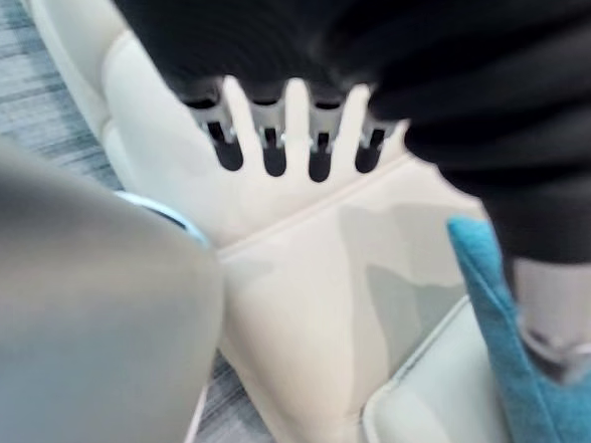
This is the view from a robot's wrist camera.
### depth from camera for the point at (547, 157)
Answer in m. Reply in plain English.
The camera sees the point at (547, 157) at a depth of 0.059 m.

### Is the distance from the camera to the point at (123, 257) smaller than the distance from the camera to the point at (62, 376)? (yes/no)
No

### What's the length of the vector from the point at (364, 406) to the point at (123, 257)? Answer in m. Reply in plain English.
The point at (364, 406) and the point at (123, 257) sit about 0.222 m from each other.

